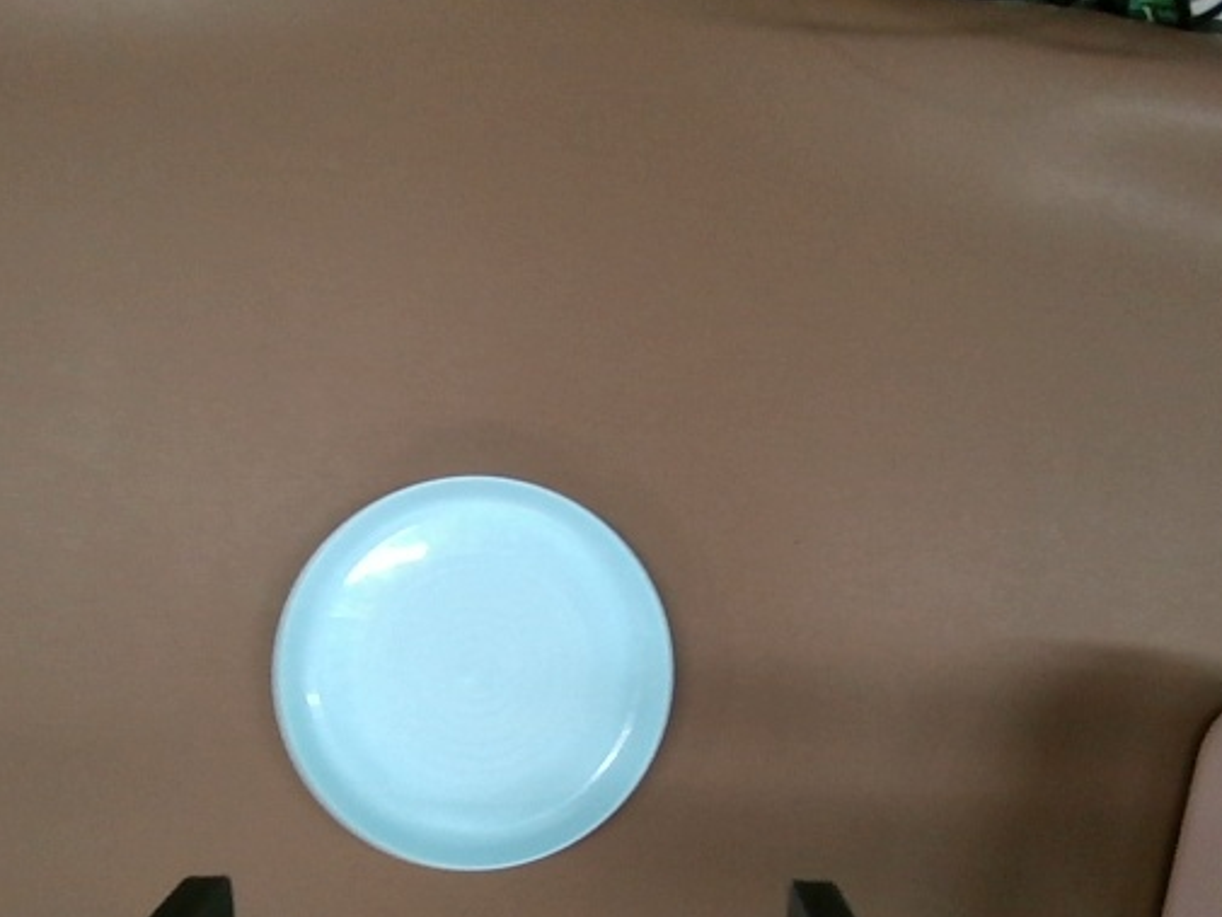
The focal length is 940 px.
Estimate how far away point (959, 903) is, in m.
0.474
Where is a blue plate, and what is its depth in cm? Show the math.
Pixel: (473, 671)
Edges: (274, 673), (671, 673)
Span in pixels = 671 - 274 = 397 px
Physical span ~ 18.8 cm
Depth = focal length * physical span / span in pixels = 940 * 18.8 / 397 = 44.5 cm
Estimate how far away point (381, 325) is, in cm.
46.1
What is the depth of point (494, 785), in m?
0.456
